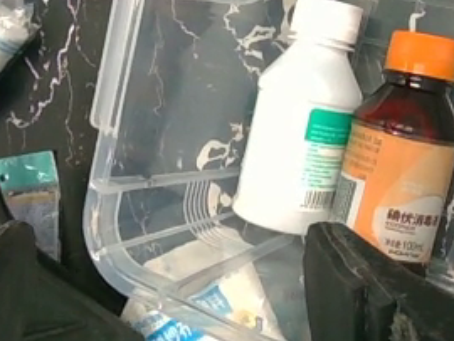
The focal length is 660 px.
length the white bottle at (x=310, y=98) please
Measure in m.
0.098 m.
Does the white bottle at (x=310, y=98) have a width larger than 0.02 m?
Yep.
